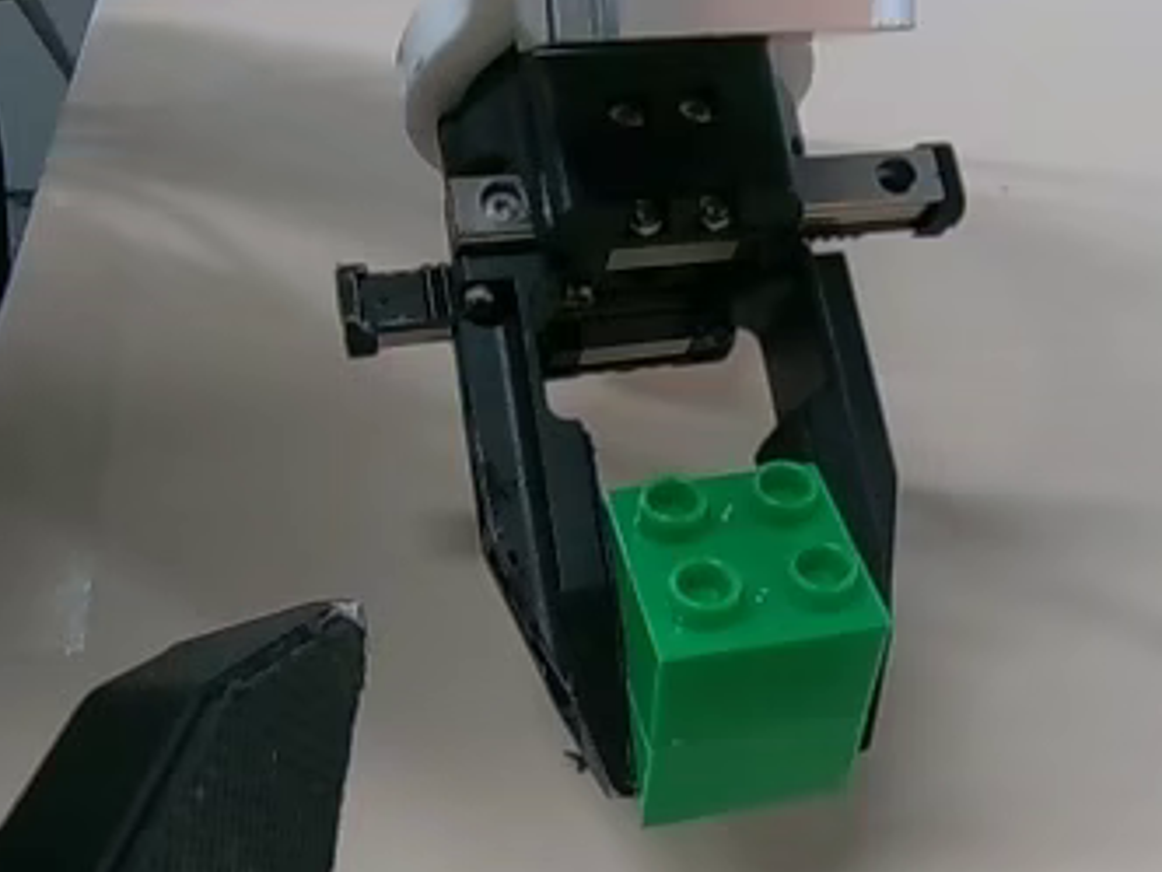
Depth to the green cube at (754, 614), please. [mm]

171 mm.

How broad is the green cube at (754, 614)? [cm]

3.3 cm.

